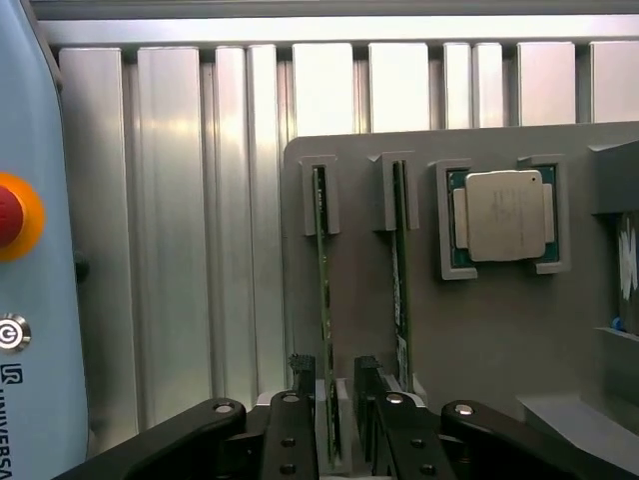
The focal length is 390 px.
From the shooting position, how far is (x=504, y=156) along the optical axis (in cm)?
20.1

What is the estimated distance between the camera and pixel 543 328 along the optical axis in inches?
8.05

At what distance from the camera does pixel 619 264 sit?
0.654 feet

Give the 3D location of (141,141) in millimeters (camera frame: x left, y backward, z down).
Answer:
(92, -203, -54)

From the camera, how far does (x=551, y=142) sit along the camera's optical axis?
0.20 metres

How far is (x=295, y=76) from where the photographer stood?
0.20 metres

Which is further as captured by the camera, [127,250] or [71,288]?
[127,250]

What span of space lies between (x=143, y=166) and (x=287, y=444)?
168mm

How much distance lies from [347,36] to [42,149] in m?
0.15

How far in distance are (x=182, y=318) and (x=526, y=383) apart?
0.606ft

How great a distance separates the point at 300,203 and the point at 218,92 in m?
0.07

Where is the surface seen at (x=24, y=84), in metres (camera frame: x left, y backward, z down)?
(0.123, -0.162, -0.067)

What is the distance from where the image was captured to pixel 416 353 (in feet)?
0.66

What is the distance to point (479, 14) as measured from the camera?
8.19 inches

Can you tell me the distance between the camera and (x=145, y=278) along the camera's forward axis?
0.20m

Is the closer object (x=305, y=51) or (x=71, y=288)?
(x=71, y=288)

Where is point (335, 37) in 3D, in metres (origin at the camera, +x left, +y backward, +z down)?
(-0.009, -0.204, -0.108)

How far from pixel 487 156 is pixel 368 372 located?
13.1 cm

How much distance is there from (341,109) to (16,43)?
0.476 ft

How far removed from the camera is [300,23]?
20.4 cm

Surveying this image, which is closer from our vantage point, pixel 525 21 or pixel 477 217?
pixel 477 217
